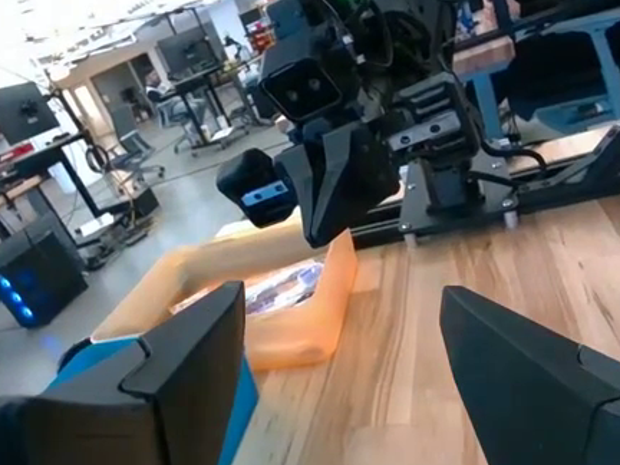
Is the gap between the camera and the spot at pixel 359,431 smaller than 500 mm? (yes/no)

Yes.

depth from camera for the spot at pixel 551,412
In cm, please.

6.8 cm.

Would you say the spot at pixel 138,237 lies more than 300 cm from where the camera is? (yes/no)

Yes.

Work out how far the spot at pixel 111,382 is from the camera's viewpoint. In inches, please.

2.4 in.

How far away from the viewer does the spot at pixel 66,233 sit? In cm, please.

351.5 cm.

